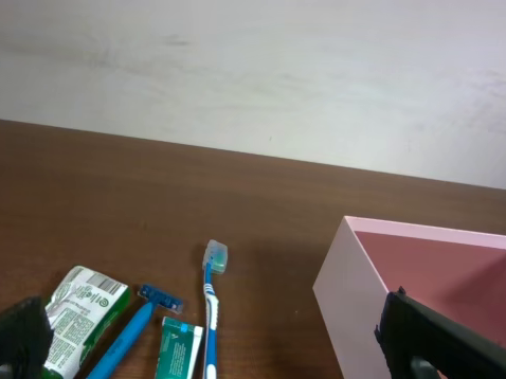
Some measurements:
1. Relative to the gripper, is the toothpaste tube near (180, 342) positioned on the left or the right in this image? Return JSON.
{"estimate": "left"}
2. Would the toothbrush near (215, 257) be too far for the gripper if its fingertips can move just 100 mm? Return JSON.
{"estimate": true}
3. Is the blue razor near (159, 298) past the 400 mm mark from the gripper's fingertips when measured in a straight line? Return JSON.
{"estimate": false}
4. Going by the image alone, is the green packet near (91, 296) on the right or the left of the toothbrush near (215, 257)? Return JSON.
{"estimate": "left"}
5. Relative to the photo, should the toothpaste tube near (180, 342) be pushed down or up so it arrives at the toothbrush near (215, 257)? Return JSON.
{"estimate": "up"}
